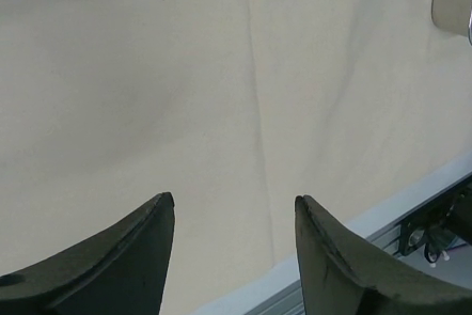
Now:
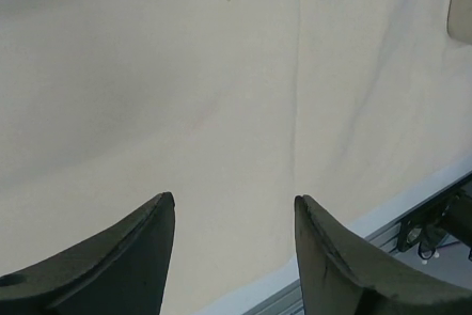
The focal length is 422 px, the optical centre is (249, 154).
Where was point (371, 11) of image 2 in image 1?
[335, 3]
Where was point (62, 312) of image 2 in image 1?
on the gripper
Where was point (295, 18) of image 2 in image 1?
[245, 15]
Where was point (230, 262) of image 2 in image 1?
[204, 270]
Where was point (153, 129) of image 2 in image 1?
[96, 138]
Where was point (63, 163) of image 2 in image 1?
[0, 176]
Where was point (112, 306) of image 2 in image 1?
on the gripper
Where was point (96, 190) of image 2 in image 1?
[41, 202]
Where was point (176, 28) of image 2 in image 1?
[108, 32]
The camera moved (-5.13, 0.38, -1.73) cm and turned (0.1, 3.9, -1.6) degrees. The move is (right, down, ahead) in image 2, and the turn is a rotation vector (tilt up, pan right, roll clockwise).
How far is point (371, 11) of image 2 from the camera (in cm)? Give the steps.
Same point in image 1: (335, 3)
Lens distortion: small
Without the rotation = (335, 3) rotated by (-0.1, -3.9, 1.6) degrees = (310, 8)
Shift in x = 310 − 371 = -61 px
Pixels from centre = 310 − 249 = 61 px
Depth = (focal length × move right − pixels from centre × move ahead) ÷ shift = (422 × (-5.13) − 61 × (-1.73)) ÷ (-61) = (-2164.86 − (-105.53)) ÷ (-61) = -2059.33 ÷ (-61) = 33.8 cm
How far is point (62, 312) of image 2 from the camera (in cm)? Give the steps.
Same point in image 1: it moves with the camera, so can't triangulate
Estimated depth ≈ 6.2 cm
